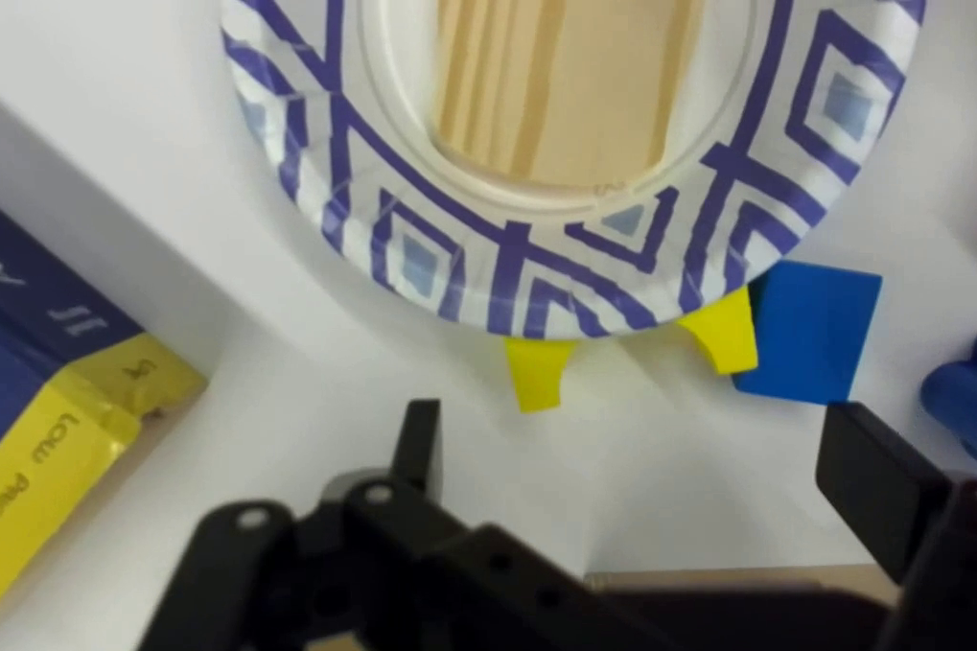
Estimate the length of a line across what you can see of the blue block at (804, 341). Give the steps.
Real size ≈ 3.6 cm
Edge pixels: (794, 400), (819, 266)
Size in pixels = √((819 - 794)² + (400 - 266)²) = 136 px
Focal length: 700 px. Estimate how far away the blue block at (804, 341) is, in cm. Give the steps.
Depth = focal length × real size / size in pixels = 700 × 3.6 / 136 = 18.5 cm
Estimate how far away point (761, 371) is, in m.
0.19
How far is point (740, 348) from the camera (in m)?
0.17
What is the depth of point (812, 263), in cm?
19.6
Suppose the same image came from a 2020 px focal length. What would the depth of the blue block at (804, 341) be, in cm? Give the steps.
Depth = focal length × real size / size in pixels = 2020 × 3.6 / 136 = 53.5 cm
